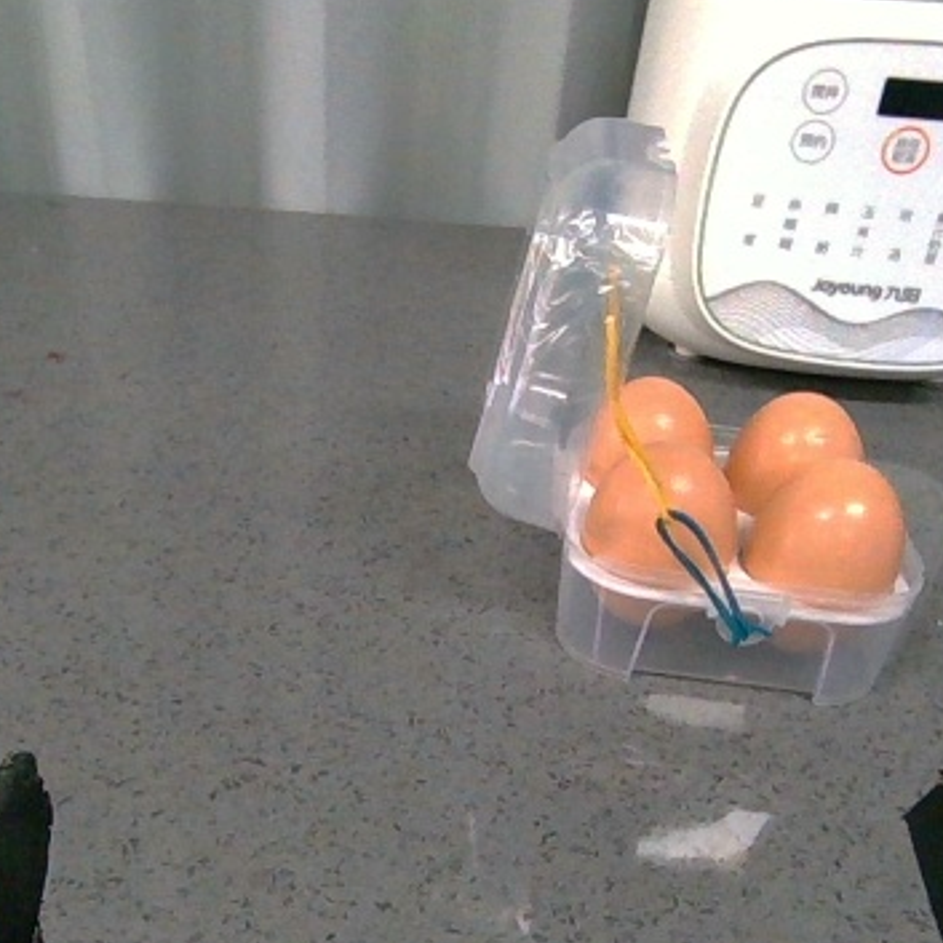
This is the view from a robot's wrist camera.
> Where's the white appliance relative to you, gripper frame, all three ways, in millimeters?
right by 195, then up by 24, then forward by 396
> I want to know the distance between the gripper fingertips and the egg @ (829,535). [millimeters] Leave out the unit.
225
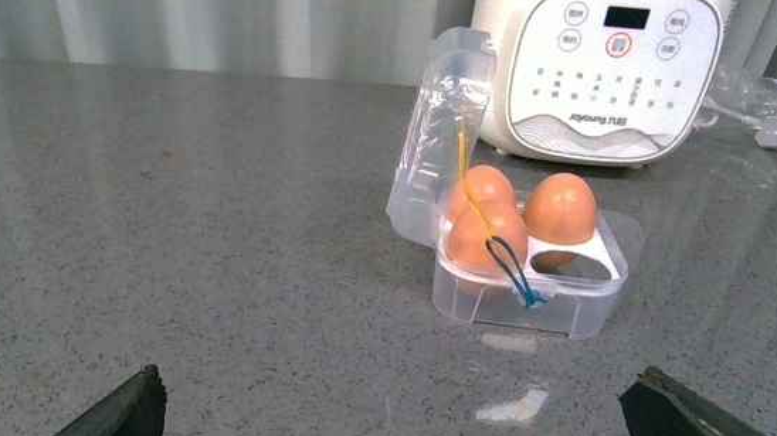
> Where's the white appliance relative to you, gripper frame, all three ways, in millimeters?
right by 193, then up by 24, then forward by 396
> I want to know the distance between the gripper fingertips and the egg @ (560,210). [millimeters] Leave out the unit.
263
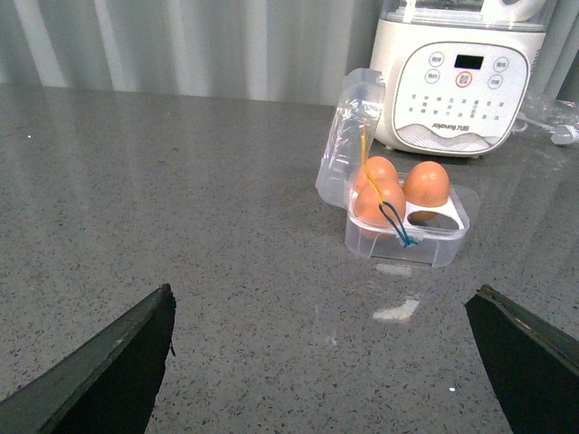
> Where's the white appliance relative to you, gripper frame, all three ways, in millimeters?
right by 193, then up by 22, then forward by 396
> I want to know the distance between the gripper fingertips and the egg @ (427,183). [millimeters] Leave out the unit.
264
